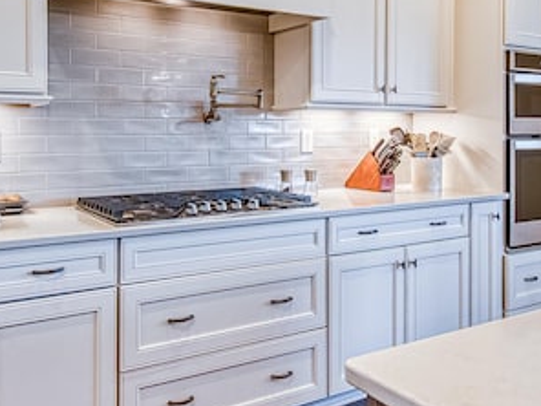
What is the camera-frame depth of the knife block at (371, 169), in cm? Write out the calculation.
Edge pixels: (344, 183), (394, 183)
Actual size across the line of sight ≈ 26.7 cm
Size in pixels = 394 - 344 = 50 px
Focal length ≈ 590 px
Depth = focal length * actual size / size in pixels = 590 * 26.7 / 50 = 315.1 cm
